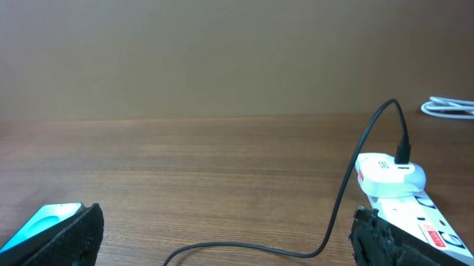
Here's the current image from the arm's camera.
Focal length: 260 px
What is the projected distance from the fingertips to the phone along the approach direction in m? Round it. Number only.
0.21
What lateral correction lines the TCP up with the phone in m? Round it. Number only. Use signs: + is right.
-0.25
